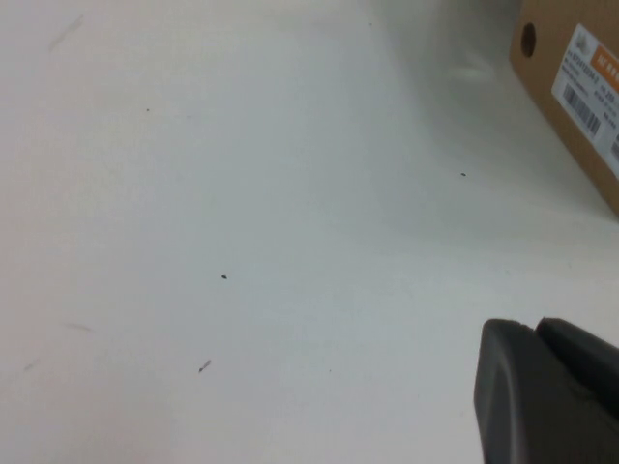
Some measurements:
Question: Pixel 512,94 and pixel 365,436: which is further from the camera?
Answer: Pixel 512,94.

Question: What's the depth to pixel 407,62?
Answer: 47.2 centimetres.

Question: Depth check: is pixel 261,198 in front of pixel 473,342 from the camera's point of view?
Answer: No.

